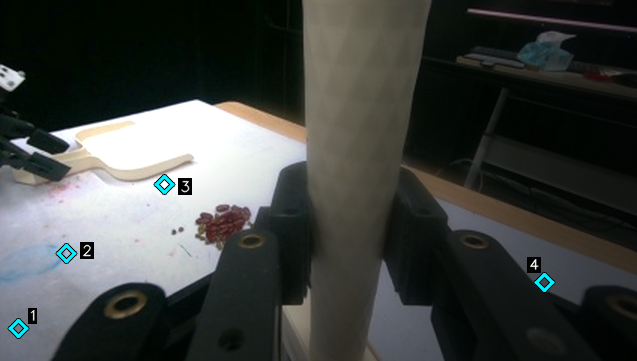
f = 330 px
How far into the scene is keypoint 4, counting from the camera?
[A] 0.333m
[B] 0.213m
[A] 0.333m
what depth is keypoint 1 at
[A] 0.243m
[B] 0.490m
[A] 0.243m
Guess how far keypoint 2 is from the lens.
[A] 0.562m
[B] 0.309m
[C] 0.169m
[B] 0.309m
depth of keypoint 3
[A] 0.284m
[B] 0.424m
[B] 0.424m
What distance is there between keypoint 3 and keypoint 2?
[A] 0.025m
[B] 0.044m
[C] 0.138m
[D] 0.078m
[C] 0.138m
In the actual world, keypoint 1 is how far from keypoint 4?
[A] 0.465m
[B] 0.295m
[A] 0.465m
